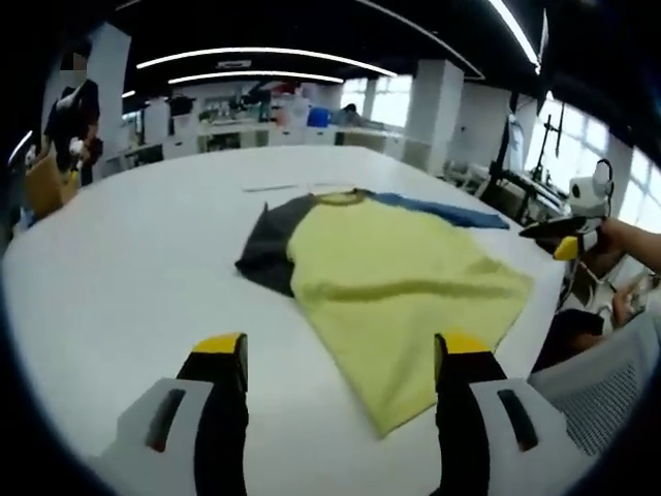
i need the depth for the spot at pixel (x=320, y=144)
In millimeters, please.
About 2372 millimetres.
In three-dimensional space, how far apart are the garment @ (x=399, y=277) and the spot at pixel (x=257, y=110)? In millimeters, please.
About 5855 millimetres.
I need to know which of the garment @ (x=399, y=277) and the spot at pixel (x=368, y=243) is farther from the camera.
The spot at pixel (x=368, y=243).
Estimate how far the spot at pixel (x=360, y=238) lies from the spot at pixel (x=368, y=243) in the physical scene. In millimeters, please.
About 19 millimetres.
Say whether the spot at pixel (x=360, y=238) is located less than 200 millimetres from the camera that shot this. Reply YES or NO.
NO.
